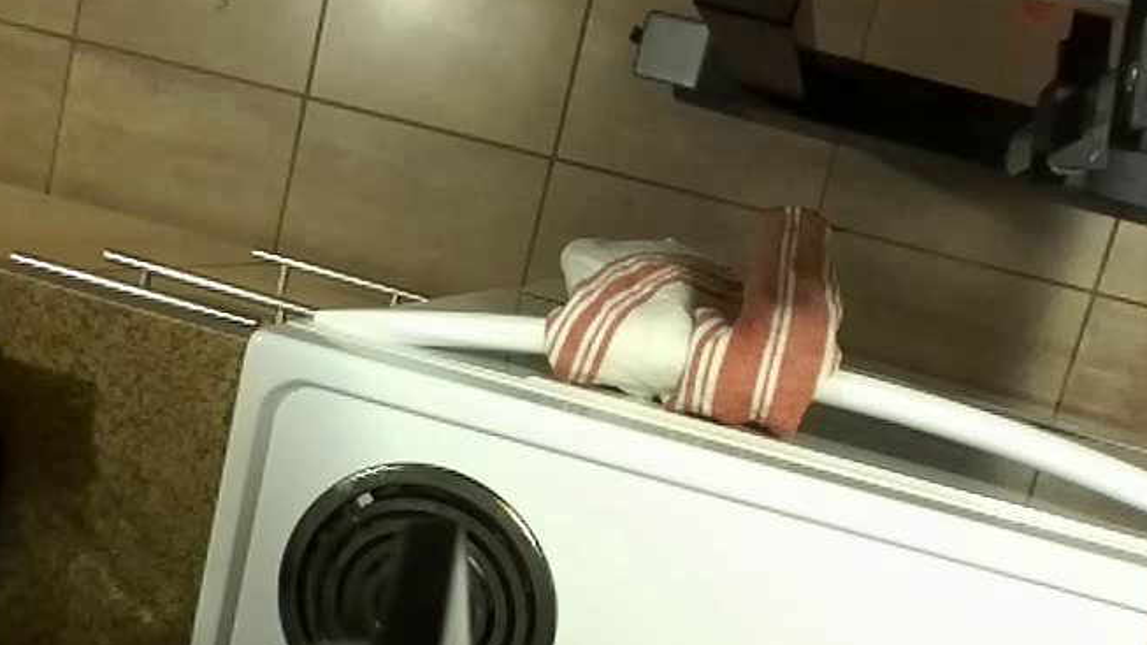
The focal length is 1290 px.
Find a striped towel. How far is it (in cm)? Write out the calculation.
Location: (717, 345)
Endpoints: (547, 322), (838, 322)
Size in pixels = 838 - 547 = 291 px
Actual size: about 19.4 cm
Depth = focal length * actual size / size in pixels = 1290 * 19.4 / 291 = 86.0 cm
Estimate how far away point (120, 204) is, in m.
1.78
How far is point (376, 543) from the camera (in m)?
0.84
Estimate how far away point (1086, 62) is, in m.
0.50
